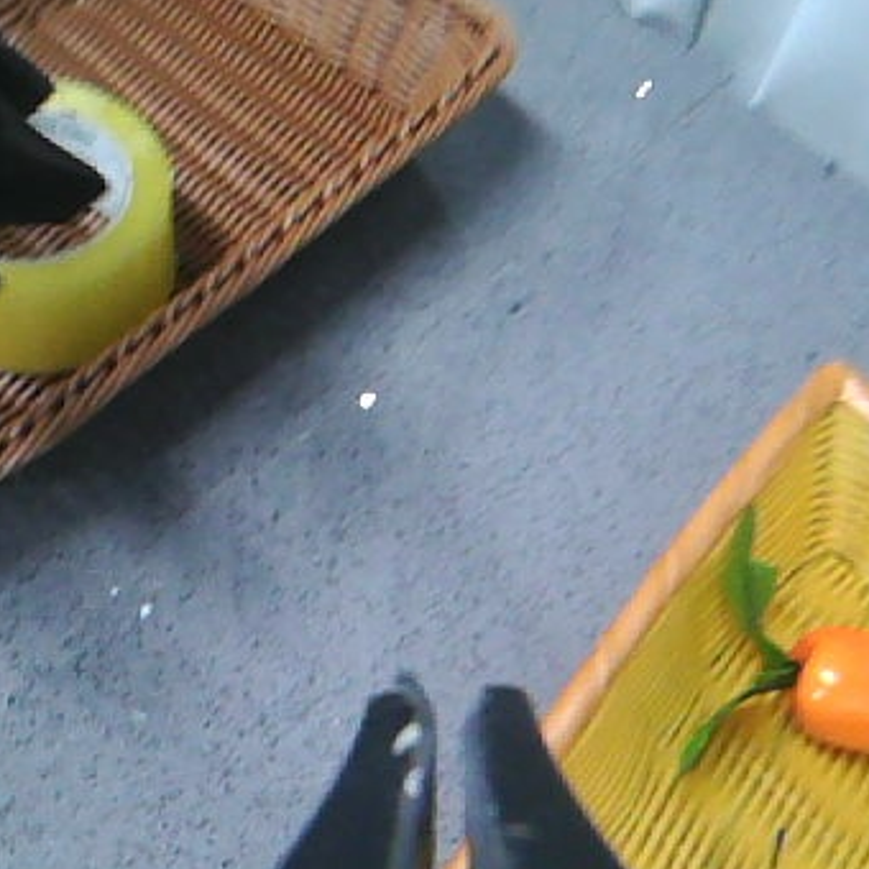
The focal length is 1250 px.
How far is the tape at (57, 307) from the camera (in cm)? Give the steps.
True size: about 11.0 cm
Opposite edges: (12, 369), (147, 123)
Size in pixels = sqrt((147 - 12)^2 + (369 - 123)^2) = 281 px
Distance = focal length * true size / size in pixels = 1250 * 11.0 / 281 = 48.9 cm
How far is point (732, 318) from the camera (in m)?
0.570
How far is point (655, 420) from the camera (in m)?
0.535
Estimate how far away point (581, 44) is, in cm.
65.1
